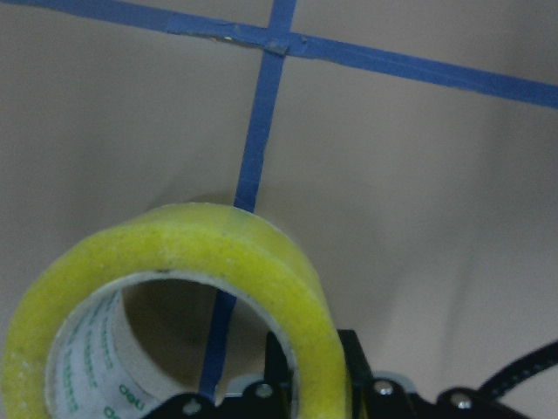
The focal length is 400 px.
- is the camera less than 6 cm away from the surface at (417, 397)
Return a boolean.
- false
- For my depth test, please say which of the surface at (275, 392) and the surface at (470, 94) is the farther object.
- In this photo, of the surface at (275, 392) and the surface at (470, 94), the more distant one is the surface at (470, 94).
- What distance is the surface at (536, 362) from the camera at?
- The surface at (536, 362) lies at roughly 19.1 cm from the camera.
